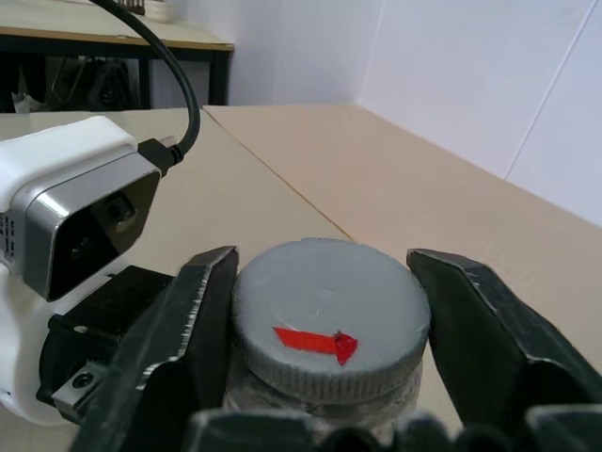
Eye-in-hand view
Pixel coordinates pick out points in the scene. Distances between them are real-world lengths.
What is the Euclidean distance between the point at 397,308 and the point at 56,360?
11.8cm
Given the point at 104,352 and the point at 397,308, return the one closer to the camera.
the point at 397,308
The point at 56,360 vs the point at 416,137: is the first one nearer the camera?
yes
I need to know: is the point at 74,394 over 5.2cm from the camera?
yes
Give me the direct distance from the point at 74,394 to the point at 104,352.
1.6cm
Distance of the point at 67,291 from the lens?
11.3cm
